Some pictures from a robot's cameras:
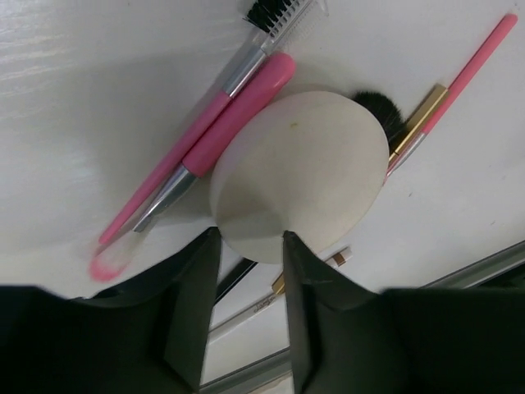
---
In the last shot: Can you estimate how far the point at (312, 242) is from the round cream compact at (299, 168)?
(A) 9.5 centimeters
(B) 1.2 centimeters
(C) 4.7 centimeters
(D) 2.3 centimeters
C
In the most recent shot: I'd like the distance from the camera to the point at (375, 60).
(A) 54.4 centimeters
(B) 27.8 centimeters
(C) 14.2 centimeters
C
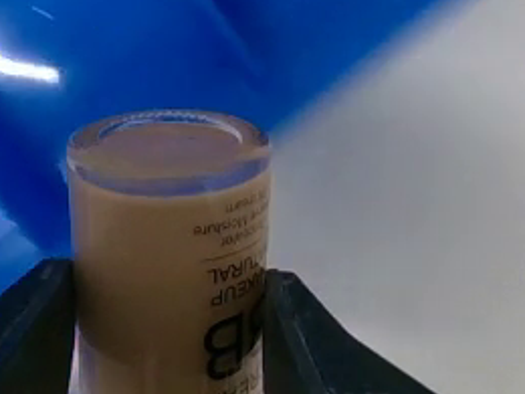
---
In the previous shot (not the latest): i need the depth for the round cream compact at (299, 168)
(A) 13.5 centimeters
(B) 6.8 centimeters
A
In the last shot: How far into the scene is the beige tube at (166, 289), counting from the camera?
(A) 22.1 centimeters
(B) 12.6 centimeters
B
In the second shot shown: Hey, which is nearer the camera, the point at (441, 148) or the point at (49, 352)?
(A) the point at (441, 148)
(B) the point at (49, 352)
B
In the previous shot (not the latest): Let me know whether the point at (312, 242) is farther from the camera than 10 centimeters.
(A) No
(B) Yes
B
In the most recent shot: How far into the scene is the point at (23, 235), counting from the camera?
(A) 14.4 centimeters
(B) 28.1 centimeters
B
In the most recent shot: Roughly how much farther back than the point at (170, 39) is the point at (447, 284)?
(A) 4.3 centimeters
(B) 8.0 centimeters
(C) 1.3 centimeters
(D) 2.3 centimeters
A
